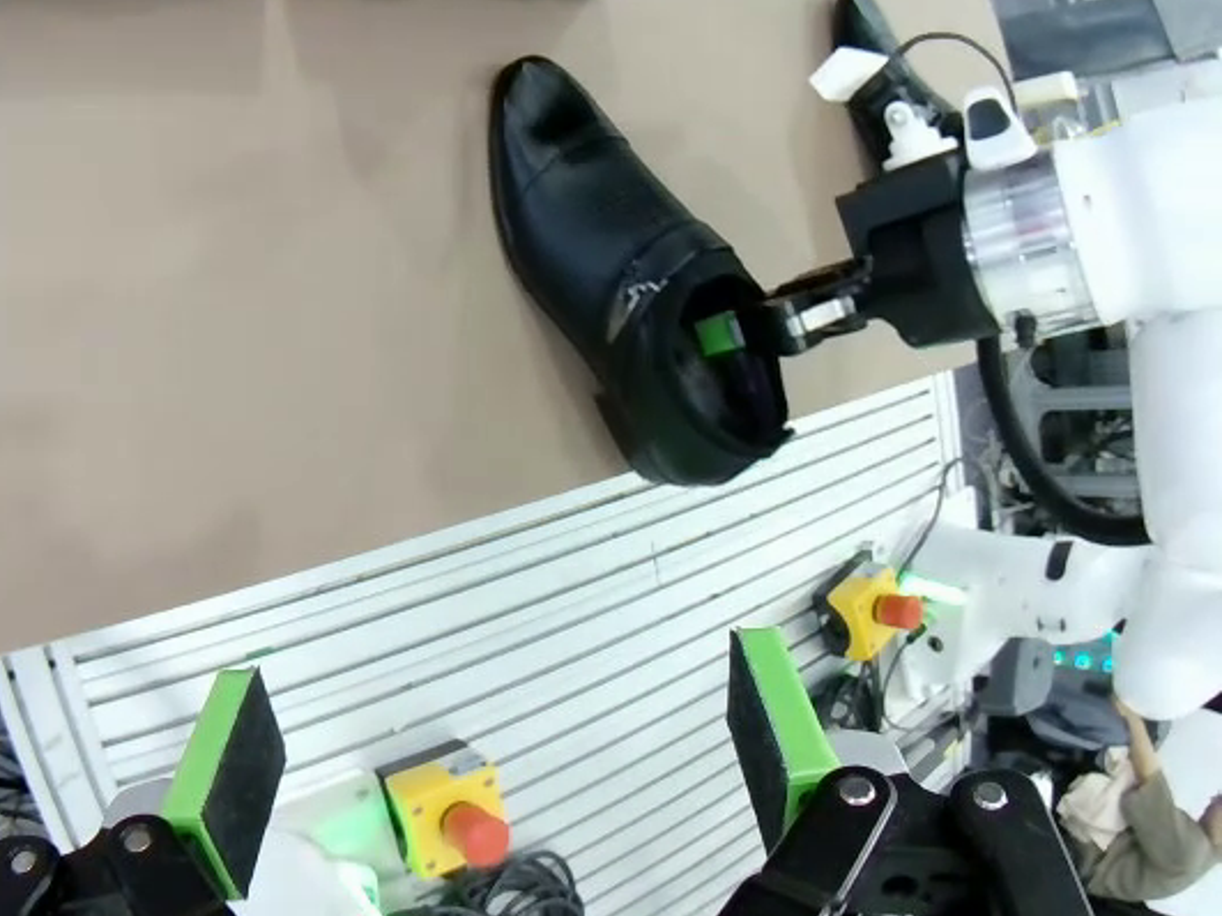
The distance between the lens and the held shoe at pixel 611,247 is 43.8 centimeters.
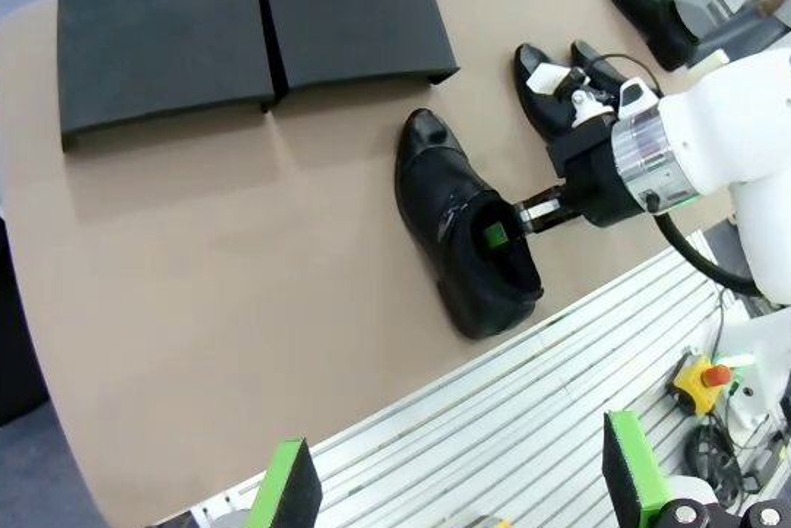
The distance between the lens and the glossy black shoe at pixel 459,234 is 50.7 centimeters.
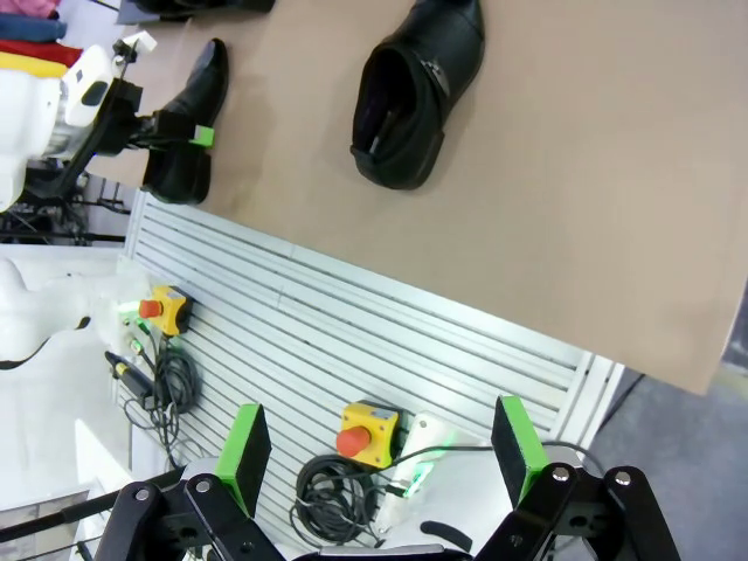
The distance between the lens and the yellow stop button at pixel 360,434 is 55.8 centimeters.
